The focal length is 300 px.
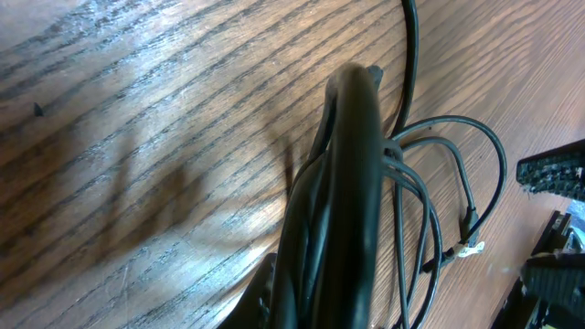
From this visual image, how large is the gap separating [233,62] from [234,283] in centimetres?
8.7

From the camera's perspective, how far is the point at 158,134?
0.306ft

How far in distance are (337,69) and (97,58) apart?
0.302 feet

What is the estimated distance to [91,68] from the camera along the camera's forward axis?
0.08 m

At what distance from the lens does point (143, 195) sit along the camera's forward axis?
0.09 meters

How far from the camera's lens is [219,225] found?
112 millimetres

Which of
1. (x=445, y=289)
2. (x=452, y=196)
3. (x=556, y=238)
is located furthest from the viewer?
(x=556, y=238)

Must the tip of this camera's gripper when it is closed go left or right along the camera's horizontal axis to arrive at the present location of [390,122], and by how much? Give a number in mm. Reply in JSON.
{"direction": "right", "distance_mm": 55}

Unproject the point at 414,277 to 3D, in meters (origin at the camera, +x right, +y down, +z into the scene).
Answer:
(0.088, 0.081, 0.214)

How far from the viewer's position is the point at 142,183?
0.09 meters

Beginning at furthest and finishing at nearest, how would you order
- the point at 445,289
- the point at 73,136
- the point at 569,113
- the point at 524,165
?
the point at 569,113 → the point at 445,289 → the point at 524,165 → the point at 73,136

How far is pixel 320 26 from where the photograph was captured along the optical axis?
124 millimetres

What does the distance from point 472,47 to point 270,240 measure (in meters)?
0.20

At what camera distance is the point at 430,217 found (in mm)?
203

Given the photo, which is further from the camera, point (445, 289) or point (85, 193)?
point (445, 289)

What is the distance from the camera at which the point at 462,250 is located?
256 millimetres

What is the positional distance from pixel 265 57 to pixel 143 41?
0.04m

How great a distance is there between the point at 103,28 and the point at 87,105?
21mm

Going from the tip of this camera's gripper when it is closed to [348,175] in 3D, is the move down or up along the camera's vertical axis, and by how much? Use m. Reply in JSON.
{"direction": "up", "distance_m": 0.032}

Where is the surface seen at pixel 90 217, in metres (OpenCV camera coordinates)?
(-0.059, 0.015, 0.086)

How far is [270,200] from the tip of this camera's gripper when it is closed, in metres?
0.04

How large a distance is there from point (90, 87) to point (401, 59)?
0.474 feet

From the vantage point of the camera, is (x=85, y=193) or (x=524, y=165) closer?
(x=85, y=193)

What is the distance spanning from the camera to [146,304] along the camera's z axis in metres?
0.10

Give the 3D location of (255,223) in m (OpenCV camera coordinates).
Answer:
(-0.016, 0.024, 0.122)

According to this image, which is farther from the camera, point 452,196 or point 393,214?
point 452,196

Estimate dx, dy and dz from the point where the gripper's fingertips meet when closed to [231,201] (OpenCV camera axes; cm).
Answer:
(-2.3, -2.0, 1.8)
